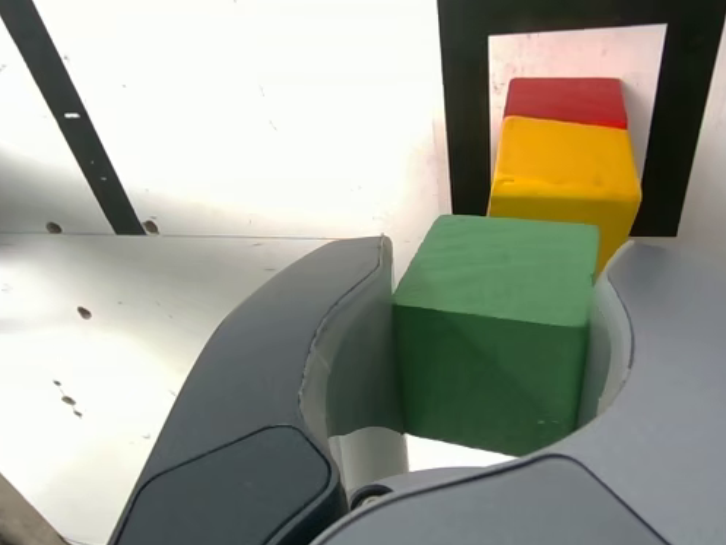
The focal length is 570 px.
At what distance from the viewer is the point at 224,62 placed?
9.64 inches

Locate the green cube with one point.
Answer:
(493, 330)

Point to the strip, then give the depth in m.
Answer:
[54, 91], 0.275 m

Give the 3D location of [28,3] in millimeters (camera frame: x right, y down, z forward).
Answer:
(-141, -113, 251)

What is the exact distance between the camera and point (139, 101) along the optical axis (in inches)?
10.52

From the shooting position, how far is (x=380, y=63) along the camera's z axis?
228mm

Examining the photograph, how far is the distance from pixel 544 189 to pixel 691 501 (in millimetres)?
112

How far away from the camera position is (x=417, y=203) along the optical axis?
0.26 meters

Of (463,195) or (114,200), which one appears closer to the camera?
(463,195)

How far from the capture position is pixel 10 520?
2732 mm

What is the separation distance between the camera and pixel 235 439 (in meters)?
0.07

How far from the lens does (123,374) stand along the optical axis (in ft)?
1.35

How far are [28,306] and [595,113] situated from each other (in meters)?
0.37

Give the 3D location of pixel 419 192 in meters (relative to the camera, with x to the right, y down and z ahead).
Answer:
(0.026, -0.036, 0.260)

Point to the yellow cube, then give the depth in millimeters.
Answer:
(566, 180), 156 millimeters

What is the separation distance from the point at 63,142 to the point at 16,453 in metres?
0.38

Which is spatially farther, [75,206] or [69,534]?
[69,534]

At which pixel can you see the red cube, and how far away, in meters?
(566, 98), 0.198 meters

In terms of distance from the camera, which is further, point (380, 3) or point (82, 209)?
point (82, 209)

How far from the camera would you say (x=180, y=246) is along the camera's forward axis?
31.8cm

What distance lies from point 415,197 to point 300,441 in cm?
20.0
